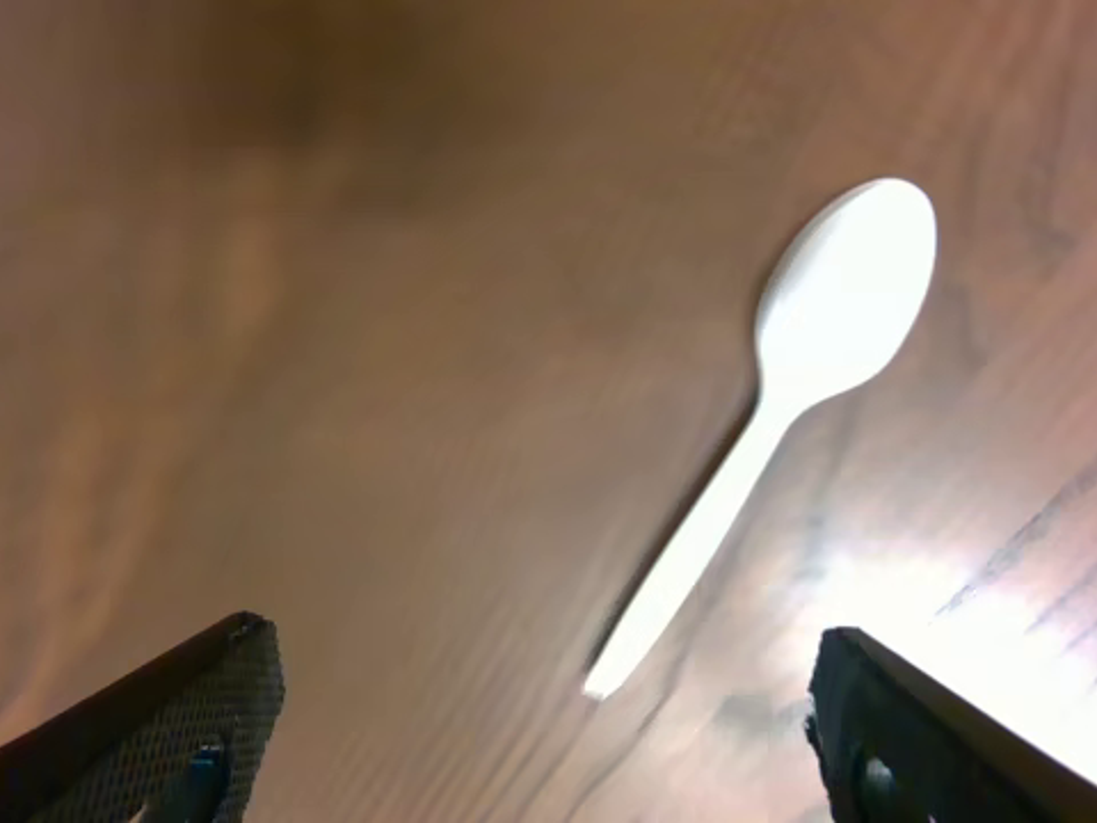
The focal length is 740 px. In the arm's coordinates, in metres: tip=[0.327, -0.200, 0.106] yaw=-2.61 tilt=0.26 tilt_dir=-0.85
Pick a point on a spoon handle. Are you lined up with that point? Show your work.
Spoon handle: pixel (682, 561)
Where the gripper would land: (563, 460)
Offset right in the picture ≈ 0.035 m
Offset up in the picture ≈ -0.030 m
Picture right, in the arm's axes = (cos(yaw), sin(yaw)) = (cos(-2.61), sin(-2.61)) = (-0.862, -0.507)
Picture up, in the arm's axes = (-sin(yaw), cos(yaw)) = (0.507, -0.862)
Move = offset right · picture right + offset up · picture up = 0.035 · (-0.862, -0.507) + (-0.030) · (0.507, -0.862) = (-0.045, 0.008) m
Target = tip + move = (0.327, -0.200) + (-0.045, 0.008) = (0.282, -0.192) m
Length of the move = √((-0.045)² + 0.008²) = 0.046 m
Lined up (within 0.02 m)? 0.046 ≥ 0.02, so no
